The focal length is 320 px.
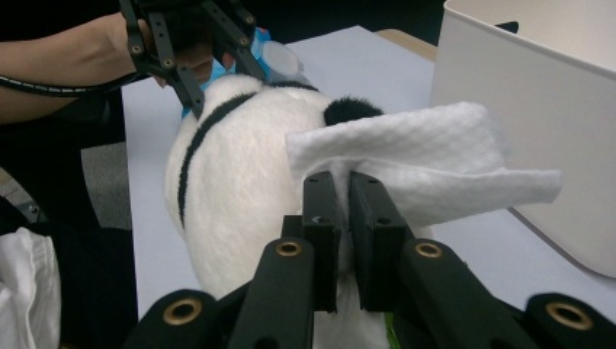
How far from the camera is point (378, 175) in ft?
0.360

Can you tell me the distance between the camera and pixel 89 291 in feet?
1.125

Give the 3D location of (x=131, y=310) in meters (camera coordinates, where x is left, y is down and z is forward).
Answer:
(0.194, 0.149, 0.343)

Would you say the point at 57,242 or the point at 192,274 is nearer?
the point at 192,274

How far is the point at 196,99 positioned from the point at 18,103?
312 millimetres

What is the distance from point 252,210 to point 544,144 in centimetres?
23.8

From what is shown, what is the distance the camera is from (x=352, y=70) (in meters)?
0.548

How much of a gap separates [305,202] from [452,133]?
53 mm

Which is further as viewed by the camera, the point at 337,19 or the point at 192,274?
the point at 337,19

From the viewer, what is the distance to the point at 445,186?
9.8cm

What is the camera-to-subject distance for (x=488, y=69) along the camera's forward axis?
0.264m

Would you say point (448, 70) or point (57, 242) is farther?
point (57, 242)

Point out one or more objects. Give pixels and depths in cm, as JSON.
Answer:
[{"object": "white wipe", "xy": [429, 170], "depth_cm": 10.2}]

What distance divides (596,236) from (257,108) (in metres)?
0.254

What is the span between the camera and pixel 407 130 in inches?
3.90

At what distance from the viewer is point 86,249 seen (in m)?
0.372

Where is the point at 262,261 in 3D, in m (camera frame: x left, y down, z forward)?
(0.009, 0.018, 0.065)

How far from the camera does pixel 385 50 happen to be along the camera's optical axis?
1.975ft
